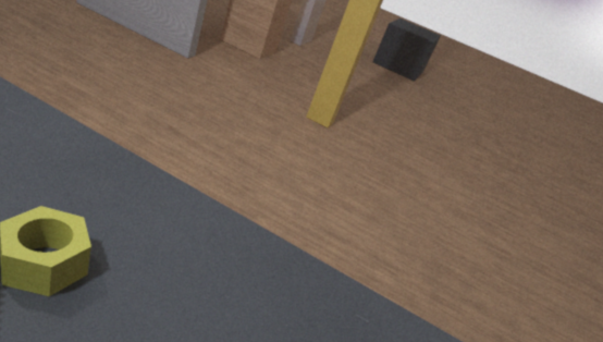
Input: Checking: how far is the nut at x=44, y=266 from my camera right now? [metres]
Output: Approx. 0.148 metres.
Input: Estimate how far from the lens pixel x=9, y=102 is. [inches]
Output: Approx. 9.3 inches.
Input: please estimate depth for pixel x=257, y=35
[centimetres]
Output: Approx. 226.6 centimetres.
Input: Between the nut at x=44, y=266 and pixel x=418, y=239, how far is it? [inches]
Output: Approx. 54.9 inches.
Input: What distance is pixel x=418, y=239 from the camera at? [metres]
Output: Approx. 1.466 metres.
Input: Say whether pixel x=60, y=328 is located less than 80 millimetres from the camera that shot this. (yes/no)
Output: No.
